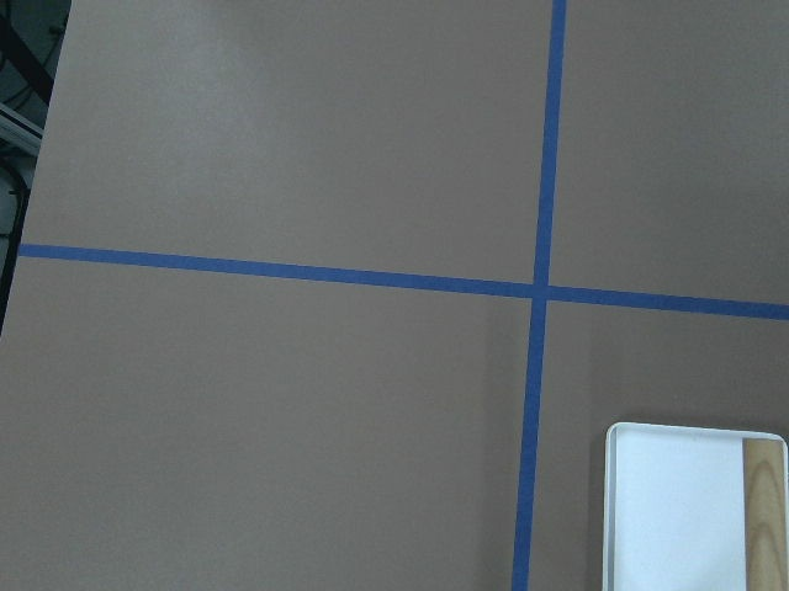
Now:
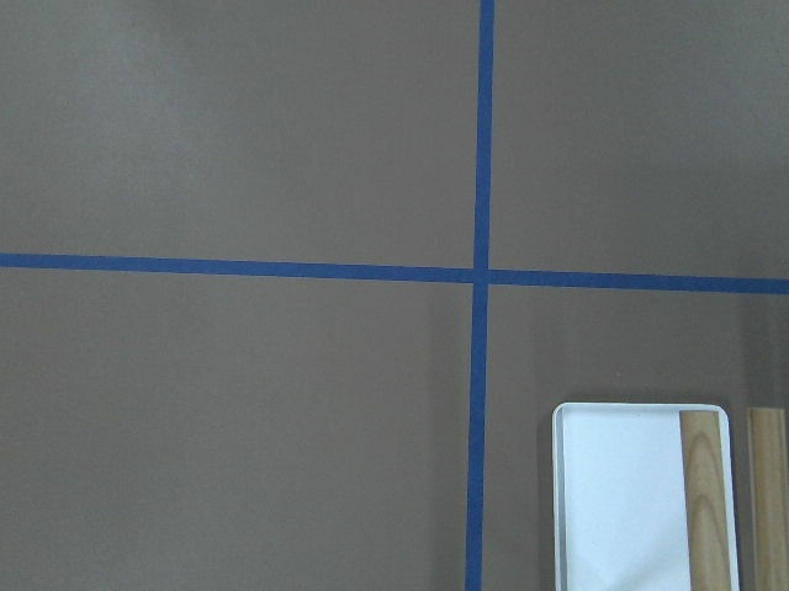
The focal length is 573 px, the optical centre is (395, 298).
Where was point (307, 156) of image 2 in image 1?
[375, 168]
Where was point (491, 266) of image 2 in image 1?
[550, 283]
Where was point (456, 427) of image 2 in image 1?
[509, 440]
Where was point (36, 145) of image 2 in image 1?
[122, 149]
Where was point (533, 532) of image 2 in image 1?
[581, 549]
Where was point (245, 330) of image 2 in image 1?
[308, 332]
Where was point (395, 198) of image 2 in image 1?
[458, 212]
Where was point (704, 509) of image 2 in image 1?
[764, 537]
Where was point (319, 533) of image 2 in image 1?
[370, 533]
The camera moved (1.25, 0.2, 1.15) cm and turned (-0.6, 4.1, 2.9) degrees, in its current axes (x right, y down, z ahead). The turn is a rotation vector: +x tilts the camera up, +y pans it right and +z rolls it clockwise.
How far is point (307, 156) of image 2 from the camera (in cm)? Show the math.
In image 1: (375, 168)
Lens distortion: small
With the camera's turn undone = (375, 168) rotated by (0.6, -4.1, -2.9) degrees = (327, 163)
Disparity in x = 327 − 307 = 20 px
Pixels from centre = 327 − 395 = -68 px
Depth = (focal length × move right − pixels from centre × move ahead) ÷ disparity = (573 × 1.25 − (-68) × 1.15) ÷ 20 = (716.25 − (-78.2)) ÷ 20 = 794.45 ÷ 20 = 39.7 cm
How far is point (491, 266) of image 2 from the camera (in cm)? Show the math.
In image 1: (550, 283)
Lens distortion: small
With the camera's turn undone = (550, 283) rotated by (0.6, -4.1, -2.9) degrees = (506, 271)
Disparity in x = 506 − 491 = 15 px
Pixels from centre = 506 − 395 = 111 px
Depth = (focal length × move right − pixels from centre × move ahead) ÷ disparity = (573 × 1.25 − 111 × 1.15) ÷ 15 = (716.25 − 127.65) ÷ 15 = 588.6 ÷ 15 = 39.2 cm
